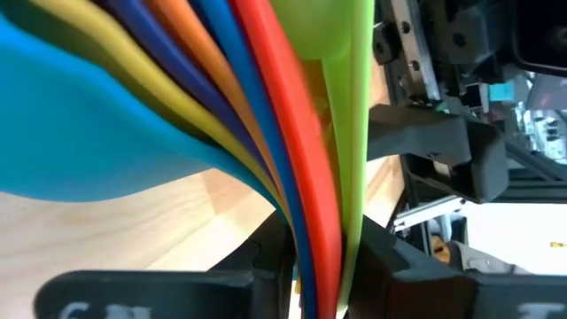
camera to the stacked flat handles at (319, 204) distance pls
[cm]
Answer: 6.2
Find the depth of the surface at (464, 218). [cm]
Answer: 287.2
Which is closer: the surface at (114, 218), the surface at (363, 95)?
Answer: surface at (363, 95)
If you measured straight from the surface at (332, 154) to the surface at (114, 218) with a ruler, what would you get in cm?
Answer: 10.8
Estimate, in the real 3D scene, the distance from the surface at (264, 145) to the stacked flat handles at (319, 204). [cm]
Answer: 1.7
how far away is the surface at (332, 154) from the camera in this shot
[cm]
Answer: 6.7
